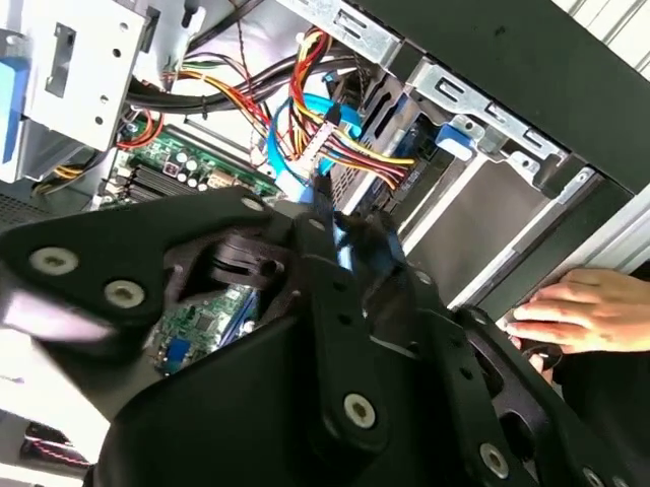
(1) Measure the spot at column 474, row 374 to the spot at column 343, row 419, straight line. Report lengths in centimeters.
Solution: 3.7 centimeters
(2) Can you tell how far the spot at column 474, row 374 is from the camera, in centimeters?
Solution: 8.5 centimeters
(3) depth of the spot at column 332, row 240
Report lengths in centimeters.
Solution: 11.2 centimeters
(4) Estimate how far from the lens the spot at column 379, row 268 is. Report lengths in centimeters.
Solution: 12.9 centimeters
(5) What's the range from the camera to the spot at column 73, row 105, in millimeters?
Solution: 165 millimeters
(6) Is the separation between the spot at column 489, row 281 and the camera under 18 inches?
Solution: yes
